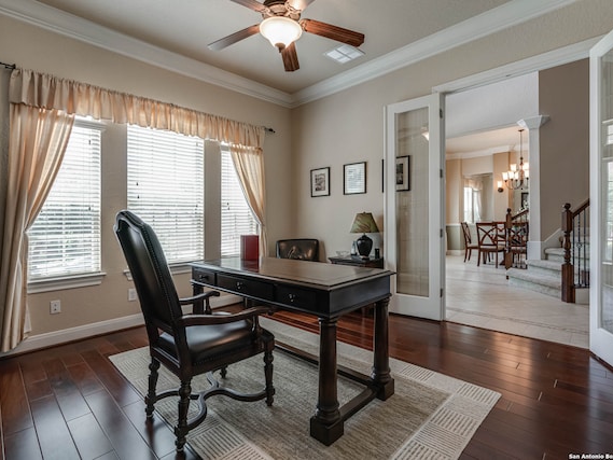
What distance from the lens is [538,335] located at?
2983 mm

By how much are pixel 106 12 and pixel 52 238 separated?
6.90ft

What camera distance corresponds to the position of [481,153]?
9628 millimetres

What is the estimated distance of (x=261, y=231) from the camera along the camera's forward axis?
4.60 meters

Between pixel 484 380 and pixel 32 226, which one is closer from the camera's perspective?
pixel 484 380

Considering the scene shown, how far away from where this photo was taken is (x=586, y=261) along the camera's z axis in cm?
436

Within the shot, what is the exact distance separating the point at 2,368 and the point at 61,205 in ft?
4.58

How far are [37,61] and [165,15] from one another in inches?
46.4

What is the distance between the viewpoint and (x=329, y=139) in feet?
15.0

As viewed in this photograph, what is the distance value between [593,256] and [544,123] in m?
4.20

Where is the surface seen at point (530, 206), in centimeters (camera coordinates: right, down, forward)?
(417, -44, 588)

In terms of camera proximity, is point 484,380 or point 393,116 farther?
point 393,116

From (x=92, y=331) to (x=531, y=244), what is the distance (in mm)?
6721

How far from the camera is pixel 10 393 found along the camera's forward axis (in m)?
2.18

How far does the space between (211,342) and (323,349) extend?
0.58 m

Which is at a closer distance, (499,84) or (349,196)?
(349,196)

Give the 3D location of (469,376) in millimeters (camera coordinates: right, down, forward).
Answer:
(1154, 1037, 2254)

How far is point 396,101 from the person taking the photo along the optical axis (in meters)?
3.80

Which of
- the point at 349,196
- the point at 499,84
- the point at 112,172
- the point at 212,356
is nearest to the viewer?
the point at 212,356

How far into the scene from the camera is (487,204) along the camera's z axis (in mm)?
9852

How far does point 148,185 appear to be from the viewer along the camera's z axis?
3621 mm

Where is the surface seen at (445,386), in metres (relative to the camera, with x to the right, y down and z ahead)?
(0.93, 1.04, 2.13)

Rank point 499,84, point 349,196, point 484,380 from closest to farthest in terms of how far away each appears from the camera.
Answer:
point 484,380
point 349,196
point 499,84
